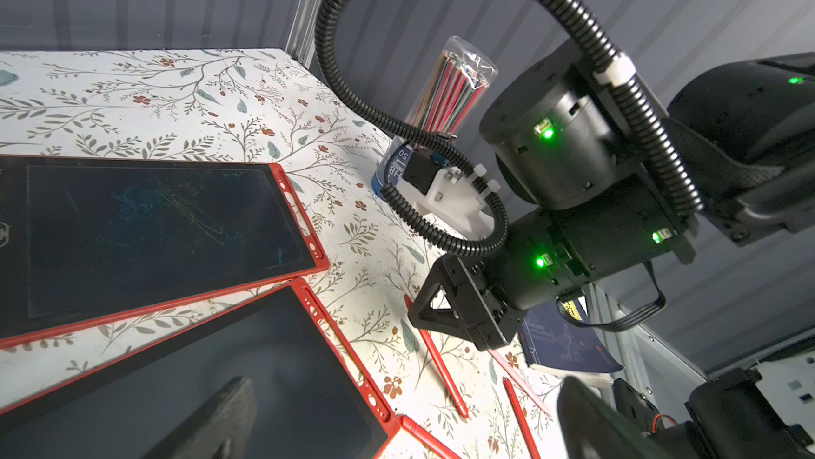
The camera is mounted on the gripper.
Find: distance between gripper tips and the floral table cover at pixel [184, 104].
398 mm
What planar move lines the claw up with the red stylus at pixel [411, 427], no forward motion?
Right: 6 mm, down: 164 mm
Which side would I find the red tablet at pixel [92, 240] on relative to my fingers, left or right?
Left
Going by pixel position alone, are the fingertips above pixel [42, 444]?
Yes
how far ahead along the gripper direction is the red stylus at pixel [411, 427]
87 mm
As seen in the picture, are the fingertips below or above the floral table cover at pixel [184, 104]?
Below
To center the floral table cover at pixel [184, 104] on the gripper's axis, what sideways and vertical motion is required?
Left: 249 mm, up: 31 mm
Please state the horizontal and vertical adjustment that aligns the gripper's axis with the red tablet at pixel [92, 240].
Left: 217 mm, down: 26 mm
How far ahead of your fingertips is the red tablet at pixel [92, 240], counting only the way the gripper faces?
125 mm
